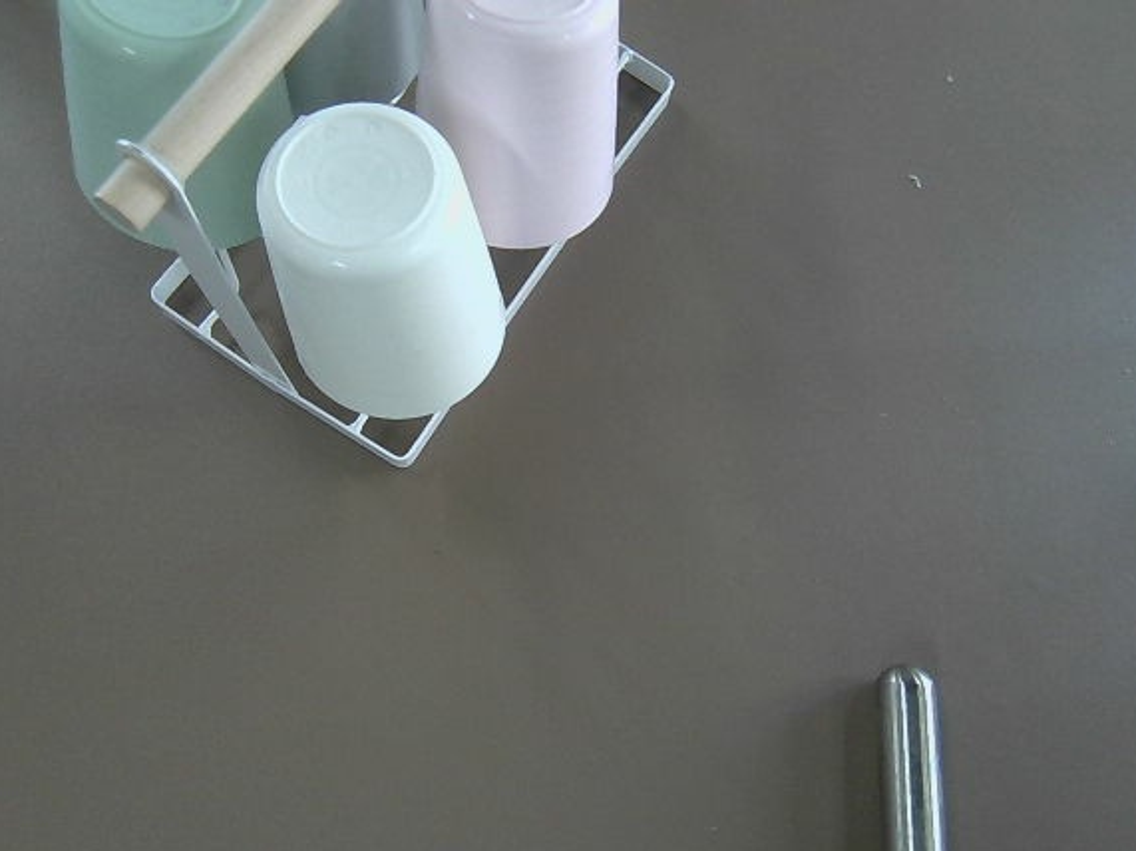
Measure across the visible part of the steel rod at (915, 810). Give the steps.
Actual span ≈ 2.3 cm
Edge pixels: (884, 813), (944, 809)
Span in pixels = √((944 - 884)² + (813 - 809)²) = 60 px
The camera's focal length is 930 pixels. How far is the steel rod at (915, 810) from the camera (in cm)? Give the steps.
Depth = focal length · actual span / span in pixels = 930 · 2.3 / 60 = 35.6 cm
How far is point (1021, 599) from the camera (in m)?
0.416
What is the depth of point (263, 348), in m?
0.350
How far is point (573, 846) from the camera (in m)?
0.375
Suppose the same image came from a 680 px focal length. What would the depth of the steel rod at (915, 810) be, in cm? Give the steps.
Depth = focal length · actual span / span in pixels = 680 · 2.3 / 60 = 26.1 cm
